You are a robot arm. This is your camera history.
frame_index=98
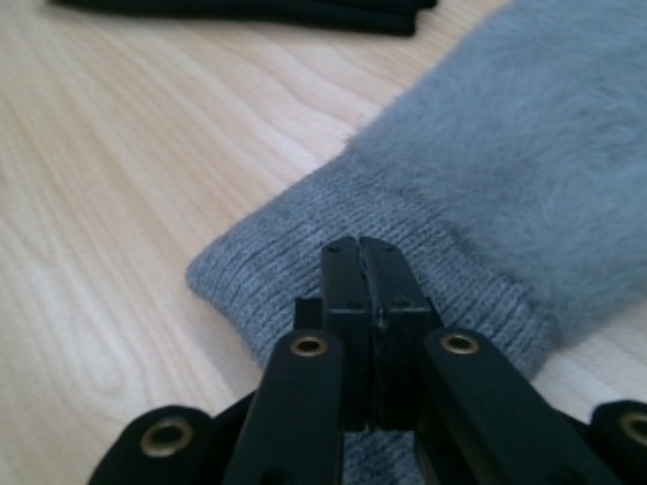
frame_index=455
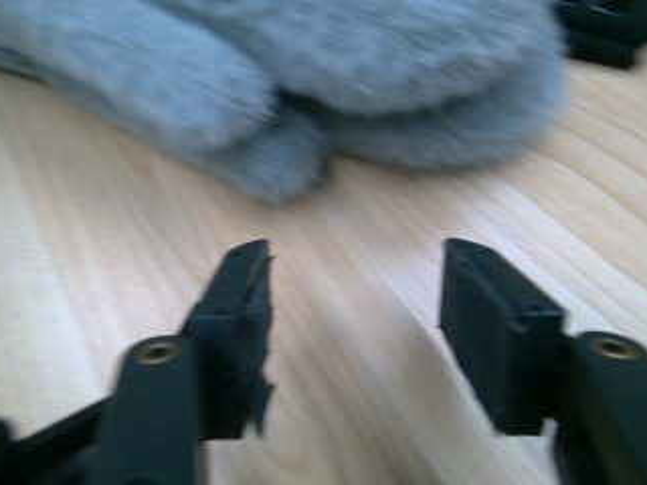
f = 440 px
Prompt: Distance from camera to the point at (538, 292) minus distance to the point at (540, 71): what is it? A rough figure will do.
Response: -5 centimeters.

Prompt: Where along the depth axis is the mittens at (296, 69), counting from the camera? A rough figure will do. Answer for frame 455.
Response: 12 centimeters.

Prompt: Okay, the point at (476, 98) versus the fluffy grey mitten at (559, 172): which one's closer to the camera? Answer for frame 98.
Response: The fluffy grey mitten at (559, 172).

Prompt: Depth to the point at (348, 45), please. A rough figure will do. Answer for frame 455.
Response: 11 centimeters.

